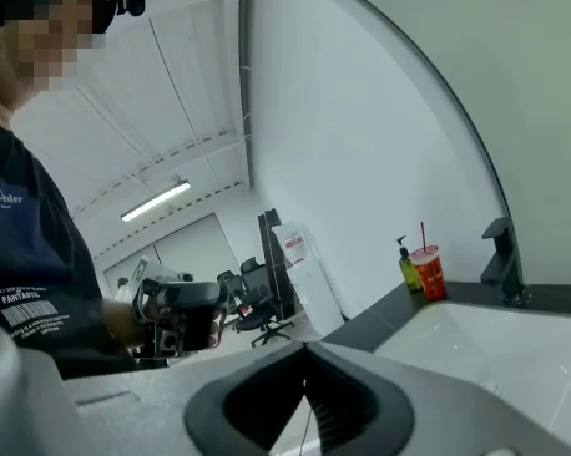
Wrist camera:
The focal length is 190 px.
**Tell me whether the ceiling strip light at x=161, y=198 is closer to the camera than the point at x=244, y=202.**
yes

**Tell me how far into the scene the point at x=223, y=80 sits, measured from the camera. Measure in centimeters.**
From the lens, the point at x=223, y=80 is about 168.6 cm away.

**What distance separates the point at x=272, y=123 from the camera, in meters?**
The point at x=272, y=123 lies at roughly 1.579 m from the camera.

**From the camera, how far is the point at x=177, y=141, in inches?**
Seen from the camera, the point at x=177, y=141 lies at a depth of 86.3 in.

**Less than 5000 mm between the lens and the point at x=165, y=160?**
yes

